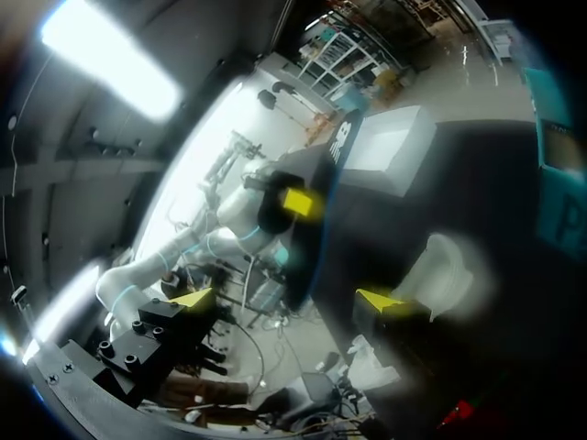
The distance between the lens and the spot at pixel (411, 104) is 1884 mm.
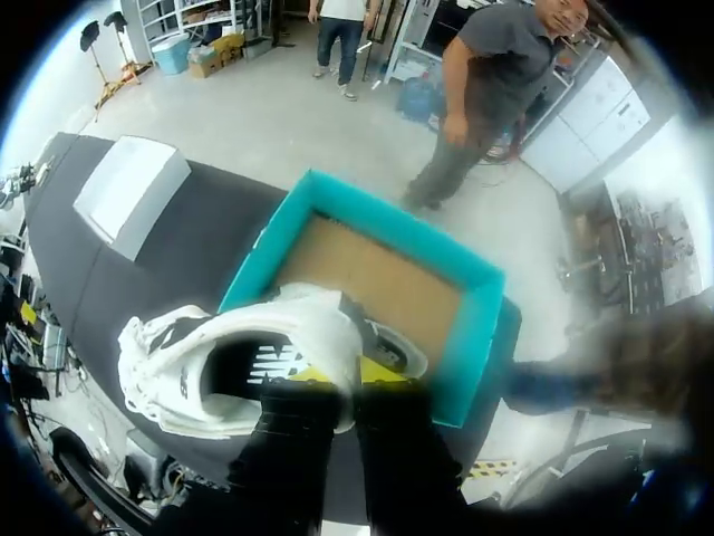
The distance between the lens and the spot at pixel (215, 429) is 105 mm.
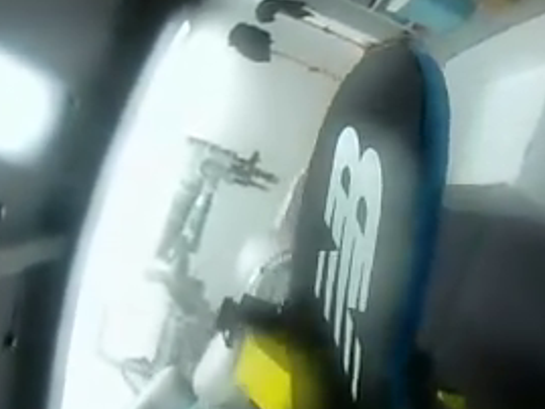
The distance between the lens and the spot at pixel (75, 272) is 4329 mm.
